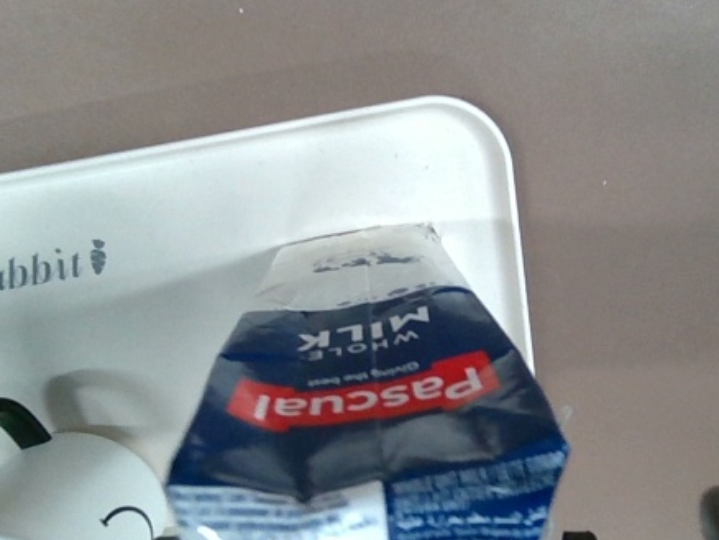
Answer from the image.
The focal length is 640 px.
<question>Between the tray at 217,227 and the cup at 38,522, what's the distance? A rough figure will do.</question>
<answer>approx. 14 cm</answer>
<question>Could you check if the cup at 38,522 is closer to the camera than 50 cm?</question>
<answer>yes</answer>
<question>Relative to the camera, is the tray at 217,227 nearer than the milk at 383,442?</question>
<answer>no</answer>
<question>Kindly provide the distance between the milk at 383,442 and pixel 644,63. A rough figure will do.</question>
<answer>approx. 23 cm</answer>
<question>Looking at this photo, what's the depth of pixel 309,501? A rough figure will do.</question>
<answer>approx. 11 cm</answer>
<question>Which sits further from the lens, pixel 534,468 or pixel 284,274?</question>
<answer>pixel 284,274</answer>
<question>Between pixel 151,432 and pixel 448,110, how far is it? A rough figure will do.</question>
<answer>approx. 21 cm</answer>
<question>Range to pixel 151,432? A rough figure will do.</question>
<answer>approx. 32 cm</answer>
